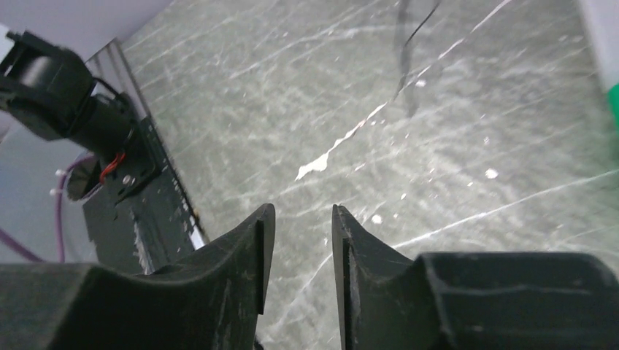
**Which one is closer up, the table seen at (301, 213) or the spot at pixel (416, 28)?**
The table seen at (301, 213).

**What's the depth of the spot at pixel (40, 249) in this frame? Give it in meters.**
~0.396 meters.

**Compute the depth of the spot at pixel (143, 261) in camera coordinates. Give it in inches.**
~12.7 inches.

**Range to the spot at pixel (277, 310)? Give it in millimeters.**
~256 millimeters.

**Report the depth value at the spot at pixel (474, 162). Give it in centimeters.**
~25.3 centimeters.

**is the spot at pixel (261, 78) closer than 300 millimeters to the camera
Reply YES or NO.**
NO.

